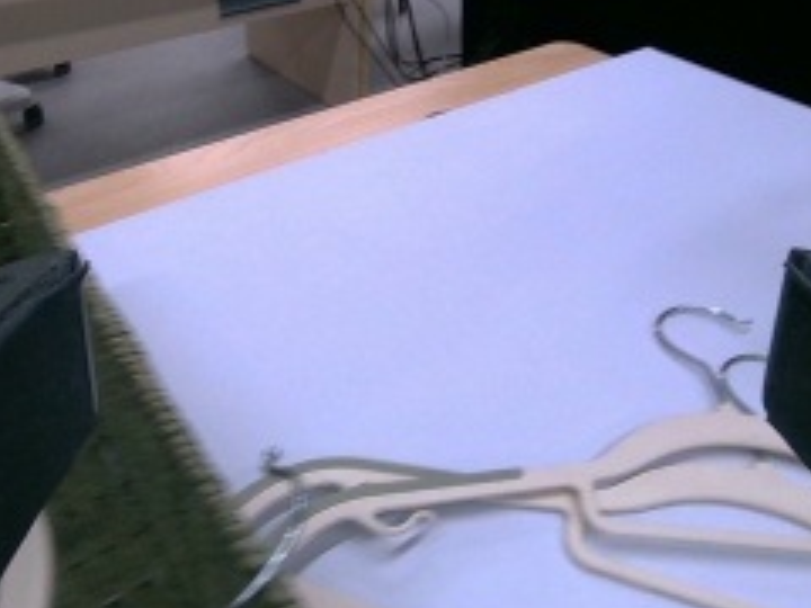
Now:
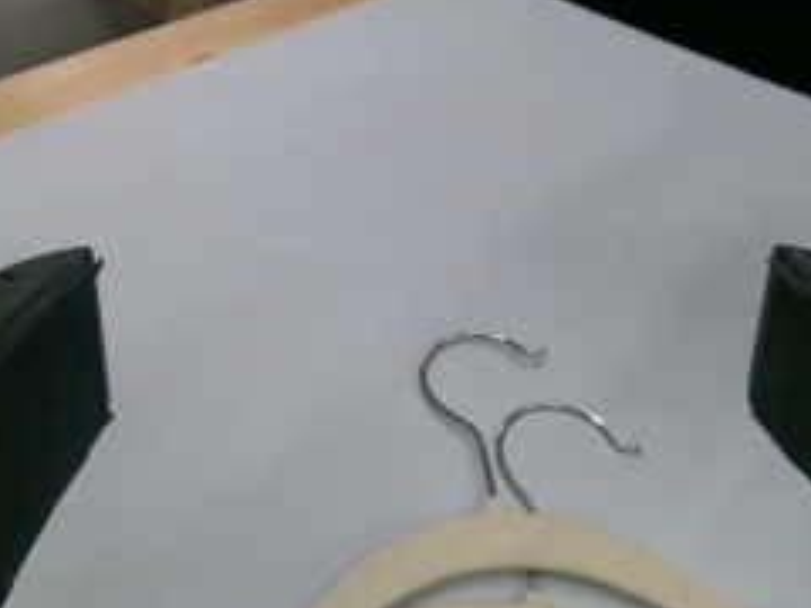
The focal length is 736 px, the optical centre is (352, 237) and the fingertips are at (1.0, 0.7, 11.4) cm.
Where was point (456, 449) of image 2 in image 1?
[689, 377]
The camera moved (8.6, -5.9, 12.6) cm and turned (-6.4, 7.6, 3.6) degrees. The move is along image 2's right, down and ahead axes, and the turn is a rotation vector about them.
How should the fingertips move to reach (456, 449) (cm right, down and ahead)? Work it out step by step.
Same point in image 1: (689, 377)
Lens distortion: small
With the camera's turn undone = (689, 377) rotated by (6.4, -7.6, -3.6) degrees = (579, 271)
Parallax in y = 271 - 449 = -178 px
Pixels from centre = 271 - 237 = 34 px
Depth = (focal length * move down - pixels from centre * move ahead) / parallax = (736 * (-5.9) - 34 * 12.6) / (-178) = (-4342.4 - 428.4) / (-178) = -4770.8 / (-178) = 26.8 cm
Right of the camera = (x - centre x) * depth / focal length = (456 - 352) * 26.8 / 736 = 3.8 cm
Down from the camera = (y - centre y) * depth / focal length = (449 - 237) * 26.8 / 736 = 7.7 cm
From the fingertips = (right, down, depth) - fingertips = (3.8, 7.7, 26.8) - (1.0, 0.7, 11.4) = (2.8, 7.0, 15.4) cm
Would the fingertips close on that exact spot? no
